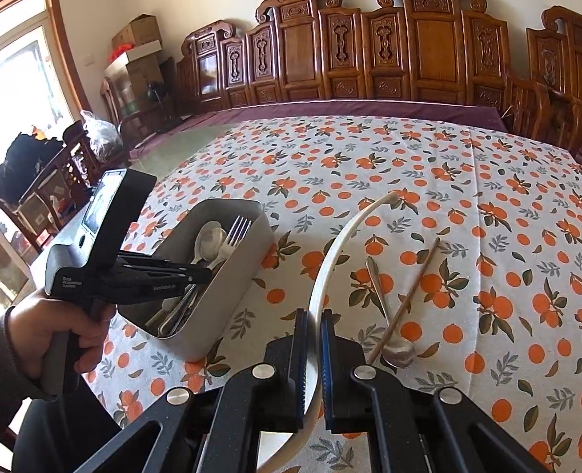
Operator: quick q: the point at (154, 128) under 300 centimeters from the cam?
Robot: yes
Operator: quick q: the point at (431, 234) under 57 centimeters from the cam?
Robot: yes
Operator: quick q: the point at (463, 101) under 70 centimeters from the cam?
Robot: no
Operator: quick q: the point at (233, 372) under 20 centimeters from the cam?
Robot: no
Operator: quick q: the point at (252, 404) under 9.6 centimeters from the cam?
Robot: yes
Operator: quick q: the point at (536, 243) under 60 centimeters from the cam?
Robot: yes
